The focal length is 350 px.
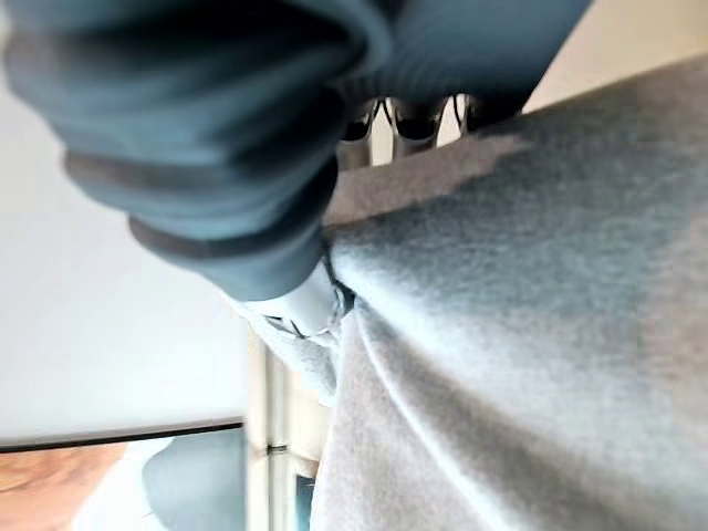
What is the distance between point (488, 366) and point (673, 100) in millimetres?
61

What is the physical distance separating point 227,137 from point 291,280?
43 millimetres

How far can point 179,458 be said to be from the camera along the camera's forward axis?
1014 mm

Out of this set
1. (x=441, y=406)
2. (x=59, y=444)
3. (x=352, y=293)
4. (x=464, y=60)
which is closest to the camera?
(x=464, y=60)

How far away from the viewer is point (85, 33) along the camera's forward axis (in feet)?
0.125

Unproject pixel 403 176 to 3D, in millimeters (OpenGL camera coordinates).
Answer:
(18, 29, -97)

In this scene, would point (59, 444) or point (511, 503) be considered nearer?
point (511, 503)

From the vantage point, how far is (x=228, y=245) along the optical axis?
6.1cm

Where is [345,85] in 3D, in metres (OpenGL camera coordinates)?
(0.002, 0.035, -0.063)

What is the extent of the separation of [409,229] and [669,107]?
0.053 m

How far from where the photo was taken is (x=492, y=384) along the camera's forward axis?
82 millimetres

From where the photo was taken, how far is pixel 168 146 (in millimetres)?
46

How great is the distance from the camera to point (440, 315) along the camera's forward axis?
0.084 m

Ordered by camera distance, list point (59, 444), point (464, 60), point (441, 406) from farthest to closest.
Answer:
point (59, 444)
point (441, 406)
point (464, 60)

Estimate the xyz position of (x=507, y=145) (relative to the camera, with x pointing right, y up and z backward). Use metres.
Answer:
(0.039, 0.031, -0.081)

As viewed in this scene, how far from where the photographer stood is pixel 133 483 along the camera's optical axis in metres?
0.971

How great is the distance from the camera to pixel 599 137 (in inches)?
2.70

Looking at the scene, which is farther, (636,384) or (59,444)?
(59,444)

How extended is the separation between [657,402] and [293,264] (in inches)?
3.22

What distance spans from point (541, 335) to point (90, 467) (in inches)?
47.25

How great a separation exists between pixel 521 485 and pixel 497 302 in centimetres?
4.1

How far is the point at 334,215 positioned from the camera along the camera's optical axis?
0.101 meters
